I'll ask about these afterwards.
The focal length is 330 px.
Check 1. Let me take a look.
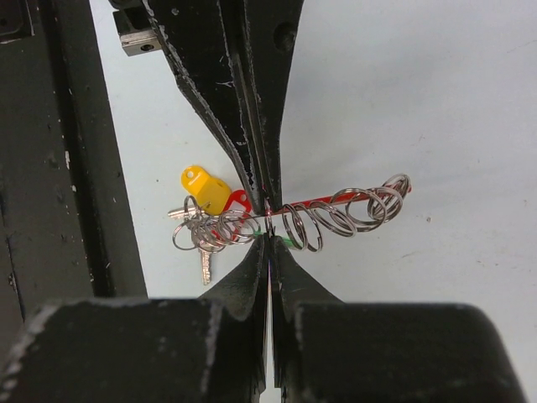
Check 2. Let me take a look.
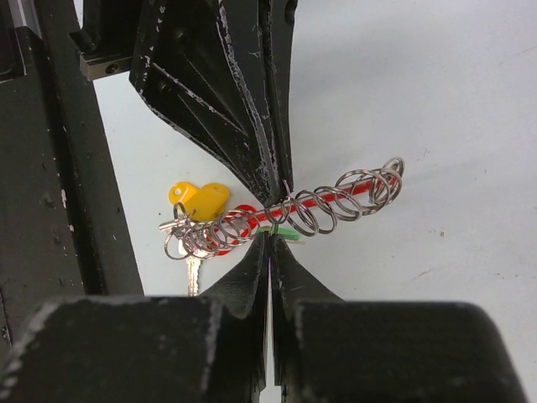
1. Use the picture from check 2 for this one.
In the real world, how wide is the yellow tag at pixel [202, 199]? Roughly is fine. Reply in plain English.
It's about 0.03 meters across.
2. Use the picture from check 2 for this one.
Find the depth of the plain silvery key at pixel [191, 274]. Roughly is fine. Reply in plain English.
0.26 meters from the camera.
